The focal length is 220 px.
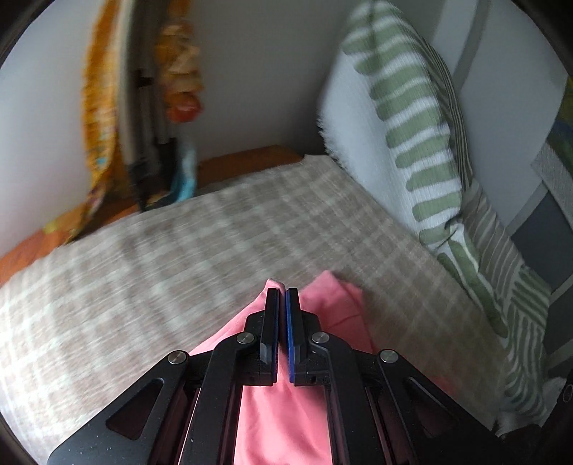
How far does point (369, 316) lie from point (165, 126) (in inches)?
11.98

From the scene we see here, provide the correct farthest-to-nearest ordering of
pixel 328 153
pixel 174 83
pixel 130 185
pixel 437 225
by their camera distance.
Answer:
1. pixel 328 153
2. pixel 437 225
3. pixel 130 185
4. pixel 174 83

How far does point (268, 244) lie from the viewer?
0.242m

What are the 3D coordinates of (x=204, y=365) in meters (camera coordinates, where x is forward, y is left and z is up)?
(0.066, 0.027, -0.046)

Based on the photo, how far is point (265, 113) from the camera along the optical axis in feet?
1.058

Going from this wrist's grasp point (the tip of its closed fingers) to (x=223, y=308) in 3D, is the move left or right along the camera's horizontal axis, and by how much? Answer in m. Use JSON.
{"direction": "left", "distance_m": 0.051}

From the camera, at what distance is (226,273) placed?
20.7cm

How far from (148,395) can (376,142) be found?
40.2 cm

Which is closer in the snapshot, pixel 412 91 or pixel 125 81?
pixel 125 81

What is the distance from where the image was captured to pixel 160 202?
244mm

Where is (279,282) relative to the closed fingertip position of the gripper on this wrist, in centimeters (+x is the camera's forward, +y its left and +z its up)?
(6.9, 0.1, -0.7)

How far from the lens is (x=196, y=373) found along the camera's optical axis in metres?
0.062

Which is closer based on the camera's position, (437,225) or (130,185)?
(130,185)

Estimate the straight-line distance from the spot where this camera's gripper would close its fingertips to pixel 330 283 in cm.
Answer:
9.2

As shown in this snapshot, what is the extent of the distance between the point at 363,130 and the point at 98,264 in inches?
16.38

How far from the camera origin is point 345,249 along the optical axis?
263mm

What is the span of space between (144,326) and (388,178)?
0.402 meters

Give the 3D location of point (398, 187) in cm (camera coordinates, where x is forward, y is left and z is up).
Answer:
(34.1, -20.8, 8.9)

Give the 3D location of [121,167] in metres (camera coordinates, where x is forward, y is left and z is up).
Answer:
(0.190, 0.181, 0.079)

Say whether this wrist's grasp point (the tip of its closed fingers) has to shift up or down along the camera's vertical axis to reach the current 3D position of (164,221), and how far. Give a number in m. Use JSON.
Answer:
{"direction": "up", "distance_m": 0.052}

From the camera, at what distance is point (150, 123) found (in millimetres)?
177

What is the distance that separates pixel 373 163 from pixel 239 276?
0.942 feet

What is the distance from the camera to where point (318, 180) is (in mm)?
323

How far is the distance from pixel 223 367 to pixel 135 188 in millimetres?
228

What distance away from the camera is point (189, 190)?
0.819 feet

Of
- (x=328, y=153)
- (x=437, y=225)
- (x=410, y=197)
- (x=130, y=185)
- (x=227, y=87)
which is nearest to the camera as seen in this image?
(x=130, y=185)

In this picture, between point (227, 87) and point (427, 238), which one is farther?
point (427, 238)
